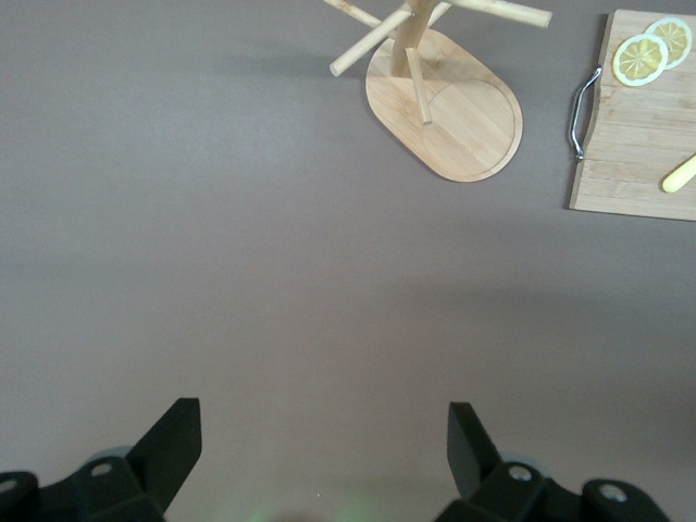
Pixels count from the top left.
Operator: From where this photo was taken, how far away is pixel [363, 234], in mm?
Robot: 584 millimetres
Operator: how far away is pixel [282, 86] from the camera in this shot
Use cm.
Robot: 54.4 centimetres
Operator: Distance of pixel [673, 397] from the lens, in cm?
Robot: 62.0 centimetres
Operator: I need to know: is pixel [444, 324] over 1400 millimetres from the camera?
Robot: nope
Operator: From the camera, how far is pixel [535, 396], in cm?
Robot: 62.8 centimetres
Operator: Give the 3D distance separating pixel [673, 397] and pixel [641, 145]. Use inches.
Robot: 14.8 inches
